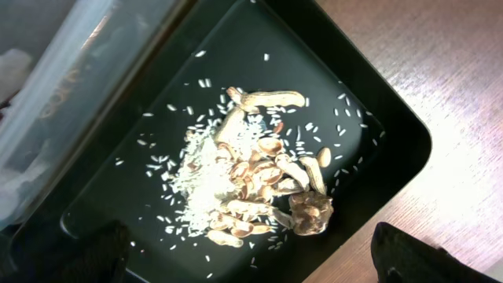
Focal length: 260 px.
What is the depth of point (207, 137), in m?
0.207
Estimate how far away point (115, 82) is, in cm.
17.6
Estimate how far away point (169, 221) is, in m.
0.224
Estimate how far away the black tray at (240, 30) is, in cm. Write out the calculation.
Real size ~ 19.7 cm
Edge pixels: (127, 94), (329, 255)
Size in the image = sqrt((329 - 127)**2 + (255 - 94)**2) = 258 px
Distance from the camera = focal length * real size / size in the image = 260 * 19.7 / 258 = 19.9 cm
